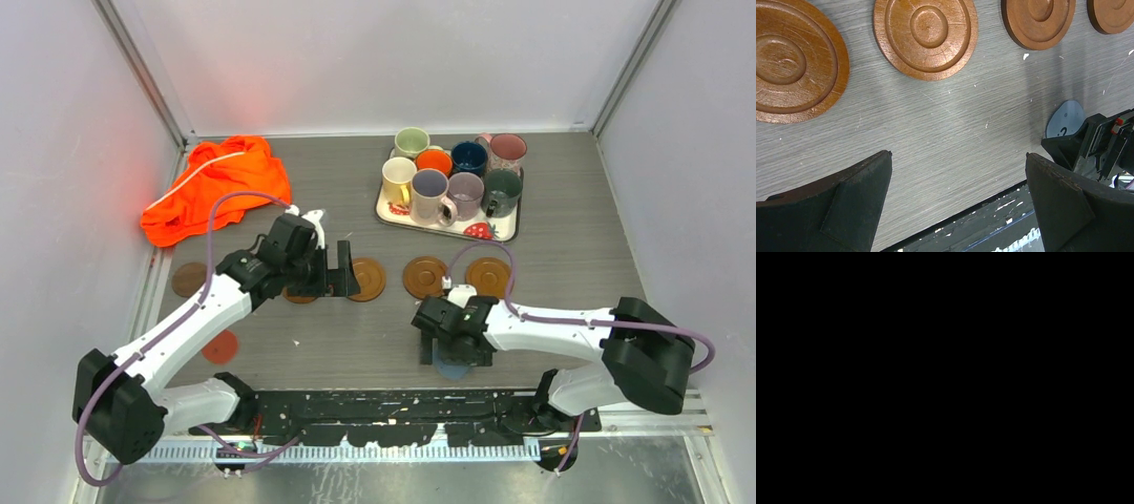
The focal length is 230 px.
To get my fingers lined up with the light-blue coaster at <1066, 118>, which way and how far do I move sideways? Report lengths in centimetres. I'd say 17.4 centimetres right.
I'd like the distance from the camera to the light-blue coaster at <1066, 118>. Report lengths in centimetres. Approximately 36.6 centimetres.
